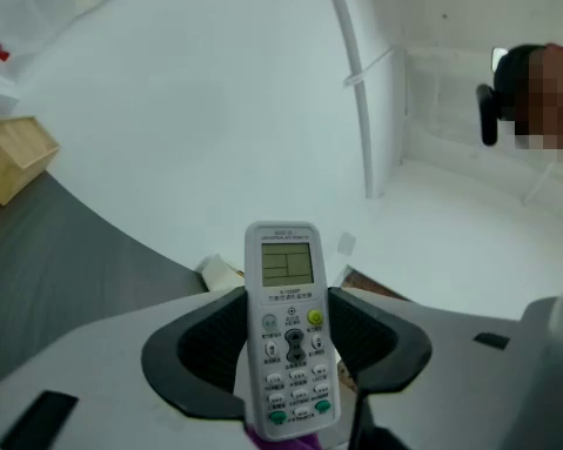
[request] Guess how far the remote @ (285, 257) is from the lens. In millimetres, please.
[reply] 110 mm.
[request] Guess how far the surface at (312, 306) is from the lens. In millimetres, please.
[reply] 106 mm.
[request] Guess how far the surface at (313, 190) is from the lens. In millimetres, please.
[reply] 1030 mm.
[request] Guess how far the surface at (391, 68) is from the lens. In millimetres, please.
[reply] 1013 mm.
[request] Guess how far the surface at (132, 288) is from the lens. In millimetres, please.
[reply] 316 mm.
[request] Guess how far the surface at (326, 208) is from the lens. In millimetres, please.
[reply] 1231 mm.
